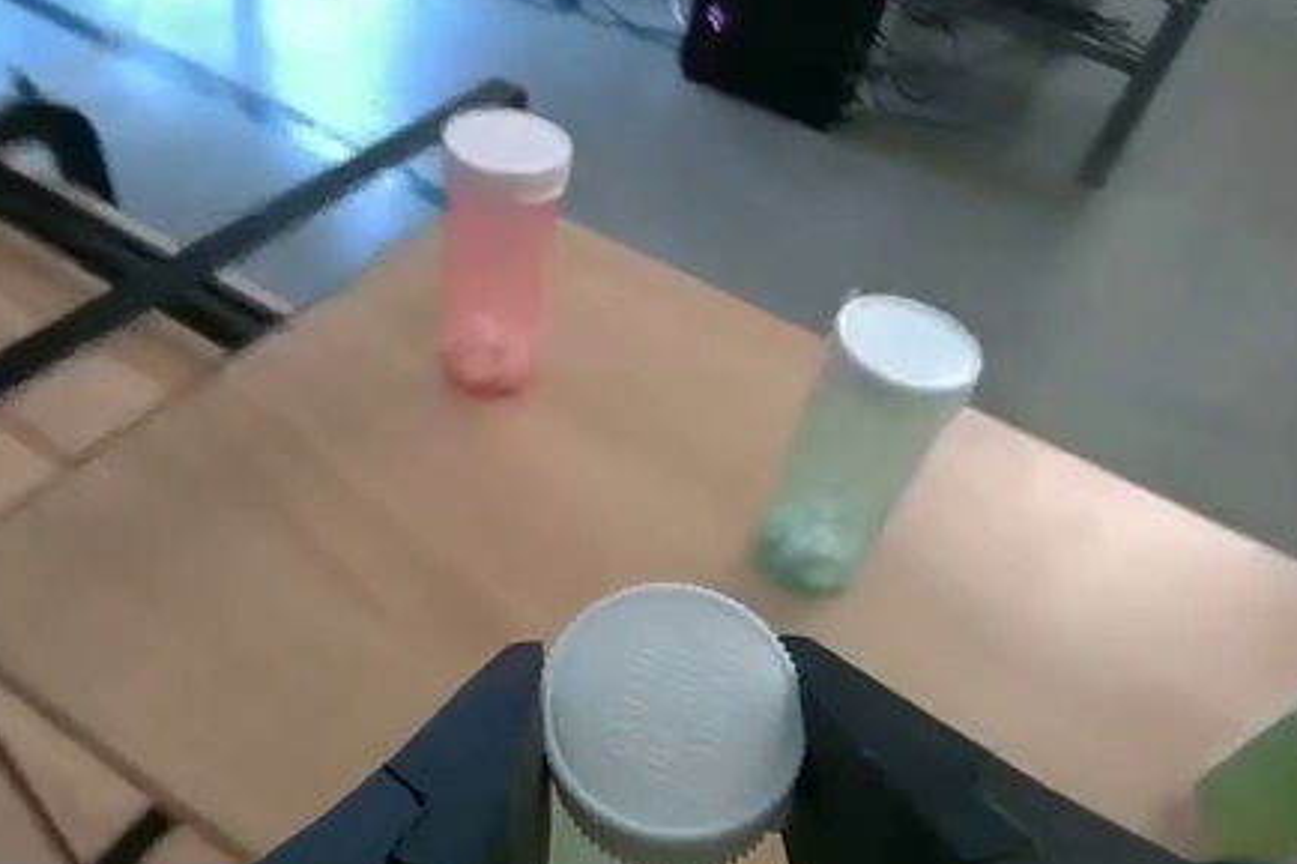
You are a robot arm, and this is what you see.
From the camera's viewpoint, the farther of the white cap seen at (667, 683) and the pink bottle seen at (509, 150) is the pink bottle.
